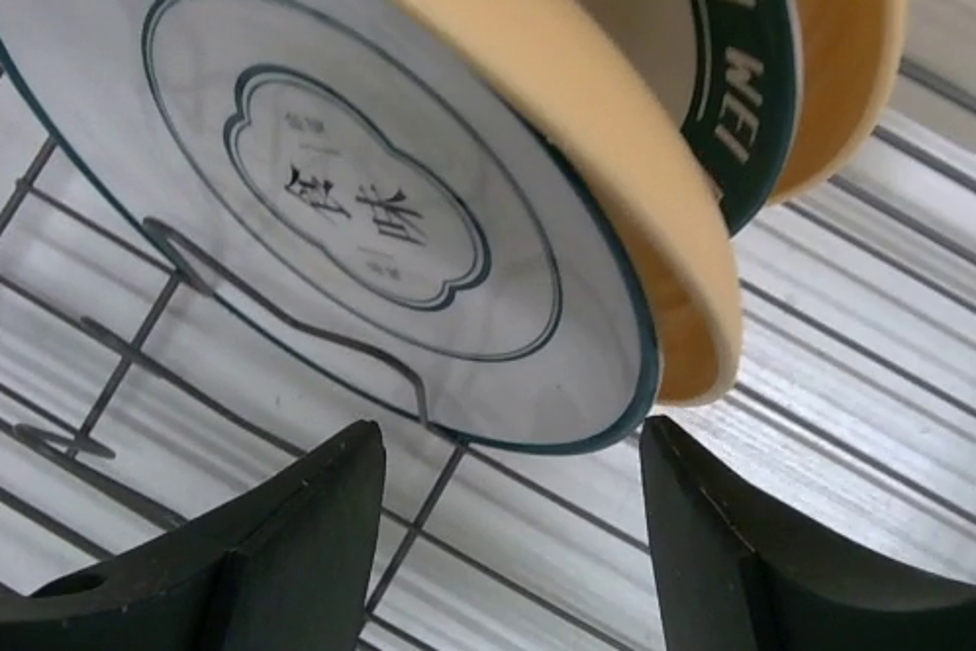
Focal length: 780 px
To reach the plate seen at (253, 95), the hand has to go left.
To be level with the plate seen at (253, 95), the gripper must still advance 6.8cm.
